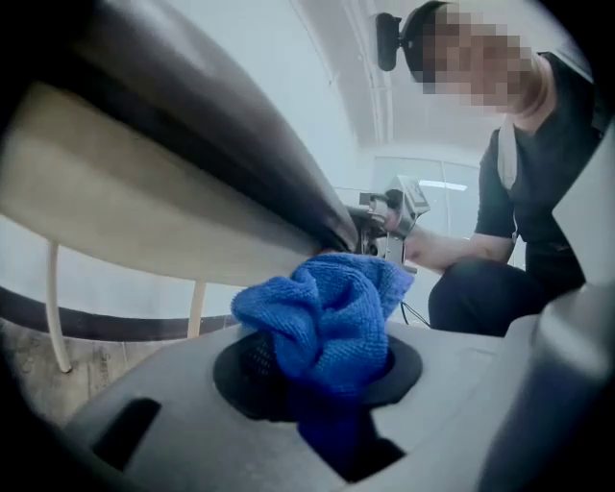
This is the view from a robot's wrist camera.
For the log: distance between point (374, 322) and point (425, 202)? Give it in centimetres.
Around 22.7 cm.
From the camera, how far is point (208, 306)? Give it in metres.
Around 0.462 m.
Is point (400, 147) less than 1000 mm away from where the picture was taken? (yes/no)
No.
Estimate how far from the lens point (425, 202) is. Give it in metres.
Around 0.192 m.
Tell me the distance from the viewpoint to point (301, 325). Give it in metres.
Around 0.064 m.
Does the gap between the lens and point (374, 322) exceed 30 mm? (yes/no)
Yes.
